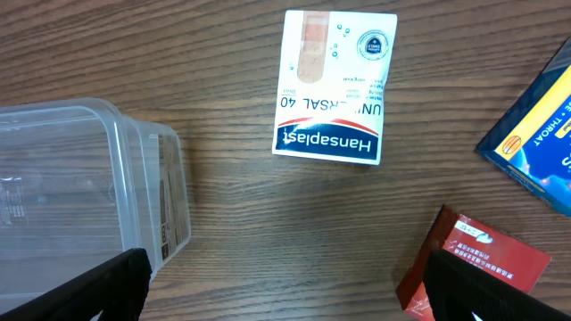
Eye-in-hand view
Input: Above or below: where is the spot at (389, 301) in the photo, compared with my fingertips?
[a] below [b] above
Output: [a] below
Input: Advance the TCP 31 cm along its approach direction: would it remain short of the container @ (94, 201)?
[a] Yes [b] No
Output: [b] No
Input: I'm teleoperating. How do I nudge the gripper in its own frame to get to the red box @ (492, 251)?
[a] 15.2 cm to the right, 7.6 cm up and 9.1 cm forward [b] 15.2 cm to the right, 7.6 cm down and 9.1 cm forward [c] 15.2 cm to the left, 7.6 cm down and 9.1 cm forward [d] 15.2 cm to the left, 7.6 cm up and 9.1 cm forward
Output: [b] 15.2 cm to the right, 7.6 cm down and 9.1 cm forward
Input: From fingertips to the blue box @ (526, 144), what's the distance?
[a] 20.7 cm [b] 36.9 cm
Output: [a] 20.7 cm
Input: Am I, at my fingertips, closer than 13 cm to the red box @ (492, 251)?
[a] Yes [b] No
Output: [b] No
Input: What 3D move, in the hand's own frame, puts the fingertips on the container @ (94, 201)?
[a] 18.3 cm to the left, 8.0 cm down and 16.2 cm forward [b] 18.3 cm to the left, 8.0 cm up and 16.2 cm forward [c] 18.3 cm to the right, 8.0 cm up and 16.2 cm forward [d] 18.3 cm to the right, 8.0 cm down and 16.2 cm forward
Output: [a] 18.3 cm to the left, 8.0 cm down and 16.2 cm forward
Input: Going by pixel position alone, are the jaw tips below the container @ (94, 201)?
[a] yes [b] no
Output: [a] yes
